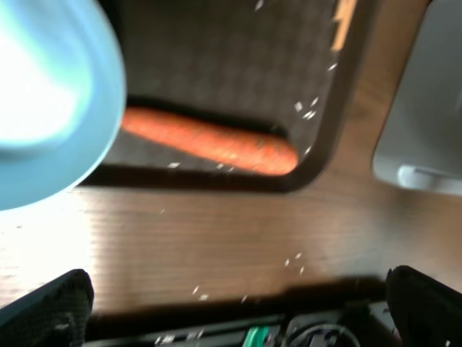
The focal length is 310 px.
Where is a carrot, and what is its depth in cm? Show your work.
Location: (258, 152)
Opposite edges: (206, 158), (214, 124)
Span in pixels = sqrt((214 - 206)^2 + (158 - 124)^2) = 35 px
Actual span: about 2.3 cm
Depth = focal length * actual span / span in pixels = 310 * 2.3 / 35 = 20.4 cm
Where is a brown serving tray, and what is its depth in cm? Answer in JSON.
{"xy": [118, 173], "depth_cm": 20.4}
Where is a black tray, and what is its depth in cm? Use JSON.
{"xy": [134, 15], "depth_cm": 18.0}
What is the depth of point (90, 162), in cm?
15.3
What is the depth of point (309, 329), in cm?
33.7
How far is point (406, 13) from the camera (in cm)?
27.6
